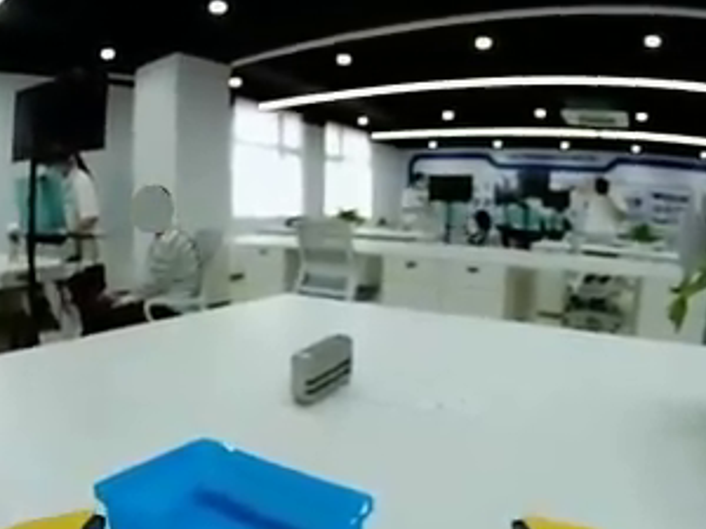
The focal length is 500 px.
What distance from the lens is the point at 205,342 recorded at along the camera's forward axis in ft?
2.900

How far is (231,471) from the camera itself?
1.211ft

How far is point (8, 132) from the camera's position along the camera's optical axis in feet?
11.939

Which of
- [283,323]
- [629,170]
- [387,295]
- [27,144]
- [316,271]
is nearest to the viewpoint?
[283,323]

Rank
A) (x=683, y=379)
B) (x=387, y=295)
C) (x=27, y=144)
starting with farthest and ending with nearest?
(x=387, y=295), (x=27, y=144), (x=683, y=379)

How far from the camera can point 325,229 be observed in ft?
10.715

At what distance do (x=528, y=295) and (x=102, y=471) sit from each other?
3.183 metres

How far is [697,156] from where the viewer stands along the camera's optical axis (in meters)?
4.208

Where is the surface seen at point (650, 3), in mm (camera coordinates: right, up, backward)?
(2156, 1851, -2713)

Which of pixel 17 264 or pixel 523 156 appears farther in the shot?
pixel 523 156

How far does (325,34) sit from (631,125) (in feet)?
10.826

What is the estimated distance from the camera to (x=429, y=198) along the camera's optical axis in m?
5.425

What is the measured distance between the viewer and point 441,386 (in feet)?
2.257

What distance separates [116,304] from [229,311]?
1333 millimetres

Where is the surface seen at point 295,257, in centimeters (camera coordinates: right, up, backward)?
(-40.2, 4.9, -346.1)

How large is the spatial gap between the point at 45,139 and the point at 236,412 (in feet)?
5.552

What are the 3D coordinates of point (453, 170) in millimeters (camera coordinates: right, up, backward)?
(1189, 1108, -5726)

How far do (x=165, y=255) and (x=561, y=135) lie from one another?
4.449 m

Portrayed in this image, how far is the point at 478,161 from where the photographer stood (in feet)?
18.274

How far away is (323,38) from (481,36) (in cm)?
138.9

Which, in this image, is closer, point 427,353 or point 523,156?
point 427,353

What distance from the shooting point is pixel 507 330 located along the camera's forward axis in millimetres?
1049

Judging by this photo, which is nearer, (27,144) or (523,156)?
(27,144)
